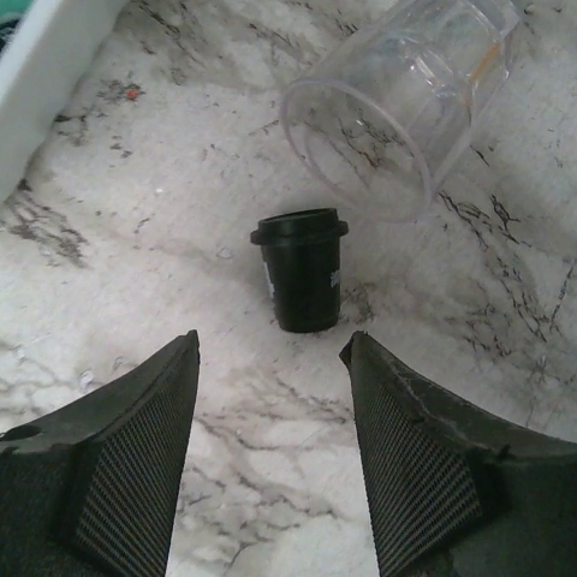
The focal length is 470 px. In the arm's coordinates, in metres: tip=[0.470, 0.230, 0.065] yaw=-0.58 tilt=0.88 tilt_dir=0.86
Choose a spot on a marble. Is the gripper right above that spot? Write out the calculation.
Marble: at (521, 295)
Spot straight below the gripper: (251, 333)
Offset right in the picture ≈ 0.122 m
Offset up in the picture ≈ 0.016 m
Picture right, in the arm's axes = (cos(yaw), sin(yaw)) = (cos(-0.58), sin(-0.58)) = (0.836, -0.548)
Picture up, in the arm's axes = (-sin(yaw), cos(yaw)) = (0.548, 0.836)
Move = offset right × picture right + offset up × picture up = 0.122 × (0.836, -0.548) + 0.016 × (0.548, 0.836) = (0.111, -0.053) m
Goal = tip + move = (0.470, 0.230) + (0.111, -0.053) = (0.581, 0.177) m
Distance to move = √(0.111² + (-0.053)²) = 0.123 m
Lined up (within 0.02 m)? 0.123 ≥ 0.02, so no
